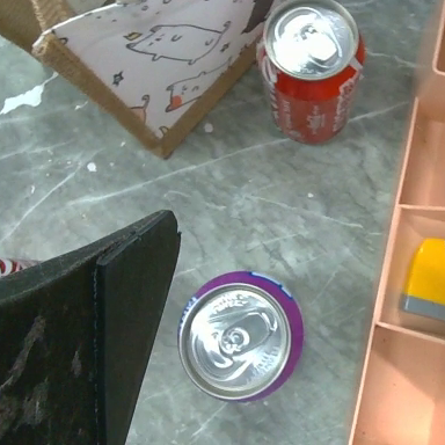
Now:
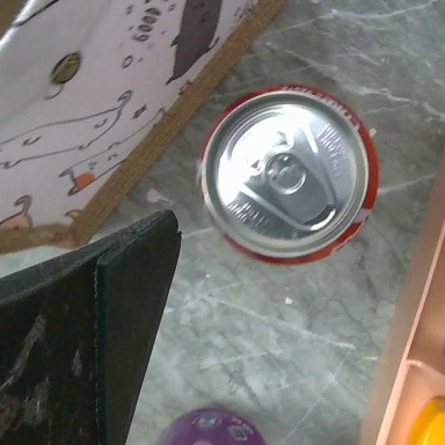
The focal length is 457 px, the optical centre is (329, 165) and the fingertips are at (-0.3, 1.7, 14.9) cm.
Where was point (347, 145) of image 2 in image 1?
[345, 23]
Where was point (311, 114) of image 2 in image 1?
[325, 10]
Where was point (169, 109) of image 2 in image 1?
[233, 62]
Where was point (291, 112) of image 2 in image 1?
[315, 9]
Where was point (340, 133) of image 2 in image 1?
[342, 19]
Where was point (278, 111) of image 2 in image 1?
[308, 8]
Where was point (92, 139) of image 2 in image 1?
[197, 57]
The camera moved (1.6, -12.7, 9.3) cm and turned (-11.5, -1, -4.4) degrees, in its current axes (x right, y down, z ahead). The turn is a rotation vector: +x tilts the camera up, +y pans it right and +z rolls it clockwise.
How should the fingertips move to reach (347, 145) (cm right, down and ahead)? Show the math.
In image 1: (345, 23)
Lens distortion: small
Without the rotation = (345, 23) rotated by (11.5, 1, 4.4) degrees = (370, -84)
Parallax in y = -84 − 145 = -229 px
Pixels from centre = -84 − 165 = -249 px
Depth = (focal length × move down − pixels from centre × move ahead) / parallax = (457 × (-12.7) − (-249) × 9.3) / (-229) = (-5803.9 − (-2315.7)) / (-229) = -3488.2 / (-229) = 15.2 cm
Right of the camera = (x − centre x) × depth / focal length = (347 − 329) × 15.2 / 457 = 0.6 cm
Down from the camera = (y − centre y) × depth / focal length = (145 − 165) × 15.2 / 457 = -0.7 cm
From the fingertips = (right, down, depth) − fingertips = (0.6, -0.7, 15.2) − (-0.3, 1.7, 14.9) = (0.9, -2.4, 0.3) cm
Between the fingers? no
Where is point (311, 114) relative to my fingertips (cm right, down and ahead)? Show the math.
In image 1: (325, 10)
Lens distortion: small
Without the rotation = (325, 10) rotated by (11.5, 1, 4.4) degrees = (350, -101)
Parallax in y = -101 − 114 = -215 px
Pixels from centre = -101 − 165 = -266 px
Depth = (focal length × move down − pixels from centre × move ahead) / parallax = (457 × (-12.7) − (-266) × 9.3) / (-215) = (-5803.9 − (-2473.8)) / (-215) = -3330.1 / (-215) = 15.5 cm
Right of the camera = (x − centre x) × depth / focal length = (311 − 329) × 15.5 / 457 = -0.6 cm
Down from the camera = (y − centre y) × depth / focal length = (114 − 165) × 15.5 / 457 = -1.7 cm
From the fingertips = (right, down, depth) − fingertips = (-0.6, -1.7, 15.5) − (-0.3, 1.7, 14.9) = (-0.3, -3.4, 0.6) cm
Between the fingers? no
